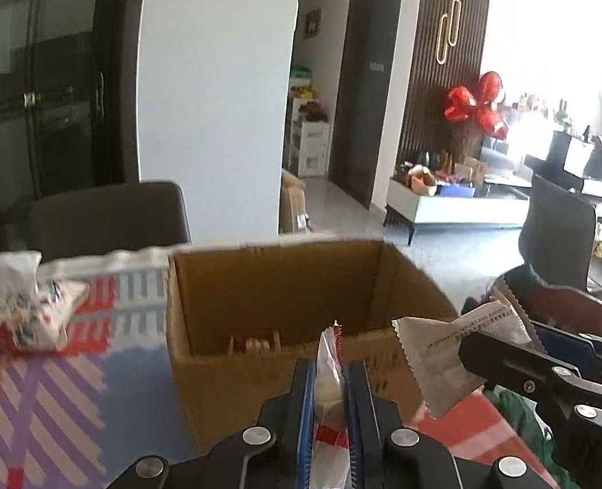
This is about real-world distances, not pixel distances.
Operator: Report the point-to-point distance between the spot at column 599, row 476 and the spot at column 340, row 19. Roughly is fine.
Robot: 394 cm
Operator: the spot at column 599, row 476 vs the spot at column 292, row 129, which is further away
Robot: The spot at column 292, row 129
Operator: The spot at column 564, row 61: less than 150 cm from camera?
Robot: Nope
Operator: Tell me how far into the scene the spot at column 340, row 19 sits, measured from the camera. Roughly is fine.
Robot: 312 cm
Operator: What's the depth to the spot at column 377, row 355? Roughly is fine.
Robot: 25 cm
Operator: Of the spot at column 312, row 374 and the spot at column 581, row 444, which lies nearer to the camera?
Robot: The spot at column 581, row 444
